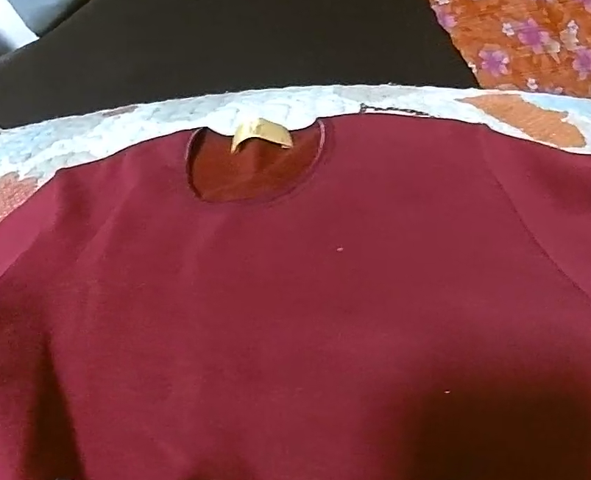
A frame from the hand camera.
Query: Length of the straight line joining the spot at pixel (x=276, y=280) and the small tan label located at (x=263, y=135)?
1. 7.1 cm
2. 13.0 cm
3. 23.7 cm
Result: 2. 13.0 cm
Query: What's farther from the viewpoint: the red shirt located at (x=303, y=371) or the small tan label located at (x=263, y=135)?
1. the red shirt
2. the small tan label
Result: 2. the small tan label
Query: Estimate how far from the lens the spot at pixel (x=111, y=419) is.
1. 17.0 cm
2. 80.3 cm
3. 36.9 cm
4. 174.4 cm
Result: 1. 17.0 cm
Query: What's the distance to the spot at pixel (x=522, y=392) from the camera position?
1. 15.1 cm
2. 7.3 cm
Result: 1. 15.1 cm
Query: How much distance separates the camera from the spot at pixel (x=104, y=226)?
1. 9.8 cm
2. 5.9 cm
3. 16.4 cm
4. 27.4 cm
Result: 4. 27.4 cm
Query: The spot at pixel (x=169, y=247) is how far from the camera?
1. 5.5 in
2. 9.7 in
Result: 2. 9.7 in
